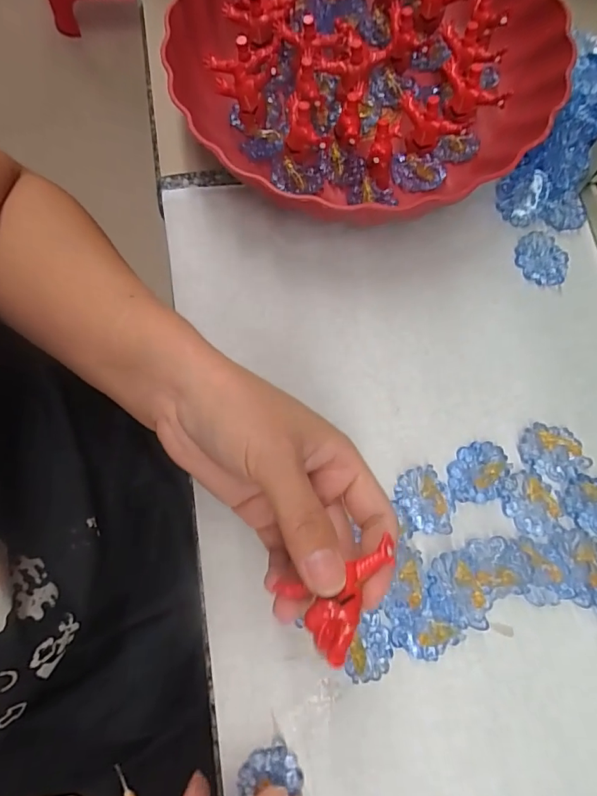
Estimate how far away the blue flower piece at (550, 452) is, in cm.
25.5
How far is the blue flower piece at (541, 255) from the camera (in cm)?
28.9
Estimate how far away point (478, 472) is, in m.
0.252
